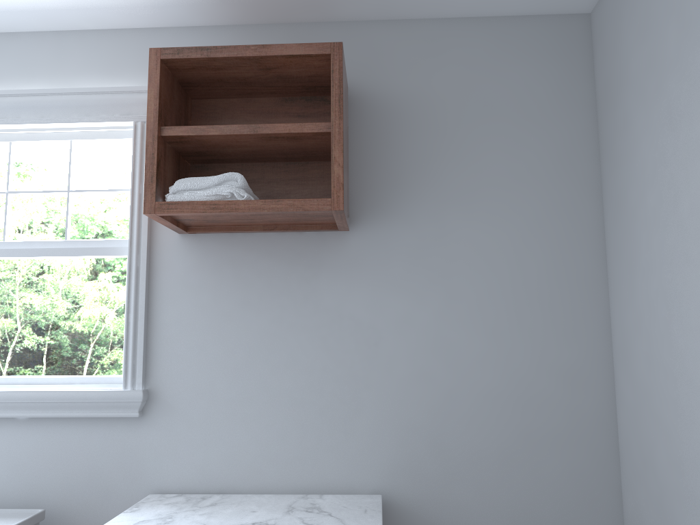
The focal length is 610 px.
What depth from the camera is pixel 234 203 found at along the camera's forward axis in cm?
194

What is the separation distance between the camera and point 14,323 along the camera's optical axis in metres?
13.2

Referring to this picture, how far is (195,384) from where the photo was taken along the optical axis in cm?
222

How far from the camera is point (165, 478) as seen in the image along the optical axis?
2.18m

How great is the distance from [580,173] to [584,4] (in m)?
0.64

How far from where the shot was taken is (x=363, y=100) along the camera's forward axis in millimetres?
2337

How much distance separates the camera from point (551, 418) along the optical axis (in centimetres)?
215

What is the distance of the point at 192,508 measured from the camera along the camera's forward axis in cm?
197

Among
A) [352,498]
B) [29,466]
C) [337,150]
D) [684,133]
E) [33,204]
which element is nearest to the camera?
[684,133]

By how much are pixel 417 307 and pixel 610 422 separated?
0.79m

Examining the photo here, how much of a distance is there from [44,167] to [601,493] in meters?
15.1

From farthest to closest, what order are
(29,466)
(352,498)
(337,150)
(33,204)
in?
(33,204) → (29,466) → (352,498) → (337,150)

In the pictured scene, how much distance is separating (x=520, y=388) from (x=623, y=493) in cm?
49

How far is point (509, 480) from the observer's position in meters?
2.13

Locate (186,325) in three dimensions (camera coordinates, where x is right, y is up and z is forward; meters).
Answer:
(-0.61, -0.23, 2.25)

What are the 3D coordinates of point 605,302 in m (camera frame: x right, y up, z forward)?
(0.92, -0.14, 2.19)

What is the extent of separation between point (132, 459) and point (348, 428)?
2.61 ft

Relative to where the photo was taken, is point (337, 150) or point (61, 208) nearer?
point (337, 150)

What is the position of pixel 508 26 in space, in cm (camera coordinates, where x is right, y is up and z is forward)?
(61, 92, 235)

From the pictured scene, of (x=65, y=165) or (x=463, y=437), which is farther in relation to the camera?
(x=65, y=165)

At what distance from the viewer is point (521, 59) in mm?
2330

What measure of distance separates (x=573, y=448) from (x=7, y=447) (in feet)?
6.72

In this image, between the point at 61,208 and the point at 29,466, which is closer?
the point at 29,466
